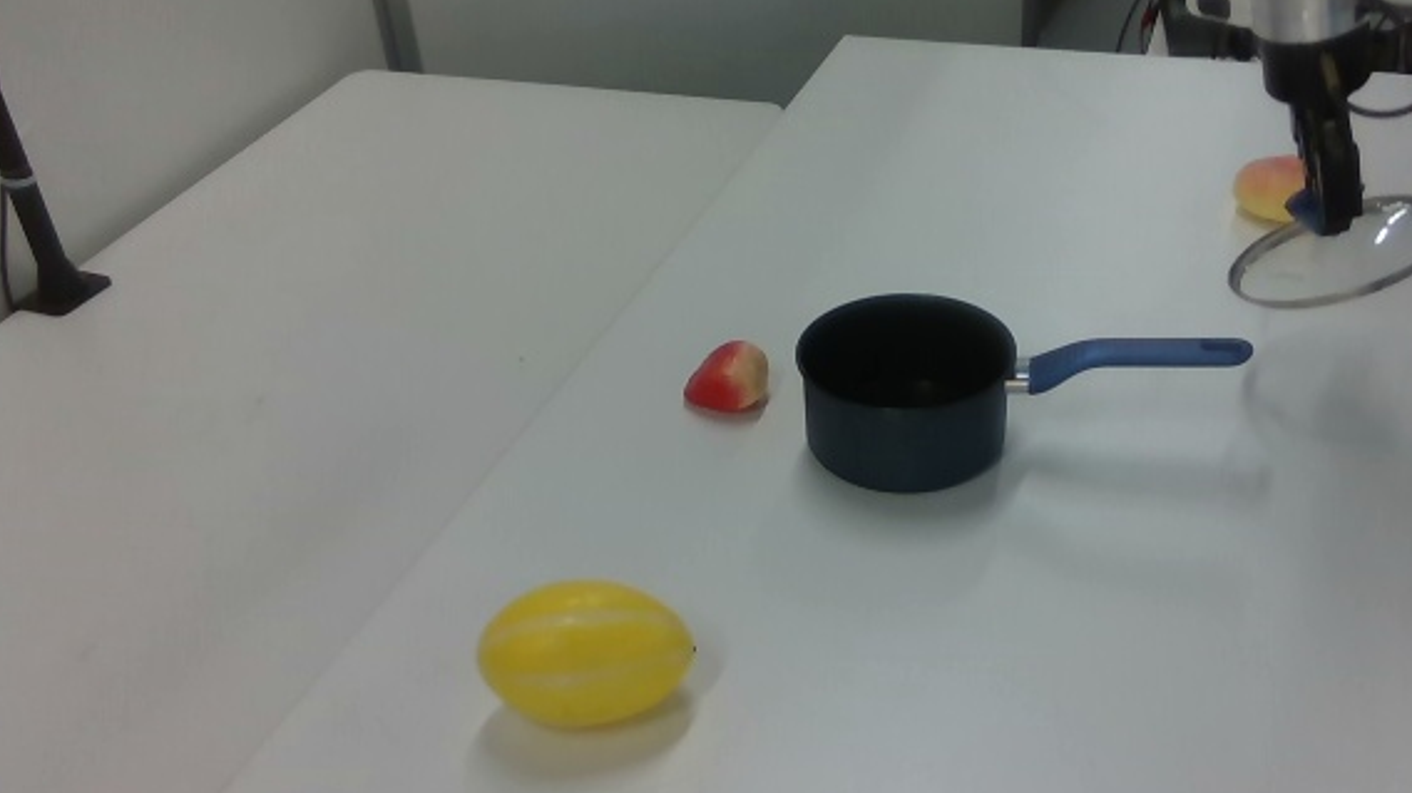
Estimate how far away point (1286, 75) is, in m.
1.085
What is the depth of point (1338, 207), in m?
1.119
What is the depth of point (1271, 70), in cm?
109.6
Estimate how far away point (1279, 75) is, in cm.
109.0
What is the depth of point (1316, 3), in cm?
103.0
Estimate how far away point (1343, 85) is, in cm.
107.8
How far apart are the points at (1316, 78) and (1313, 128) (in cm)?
4.1
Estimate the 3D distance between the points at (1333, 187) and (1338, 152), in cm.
3.0
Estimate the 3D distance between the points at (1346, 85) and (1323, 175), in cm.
6.4
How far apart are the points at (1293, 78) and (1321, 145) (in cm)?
5.8
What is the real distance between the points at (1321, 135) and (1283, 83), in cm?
4.7
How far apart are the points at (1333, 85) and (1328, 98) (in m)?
0.010
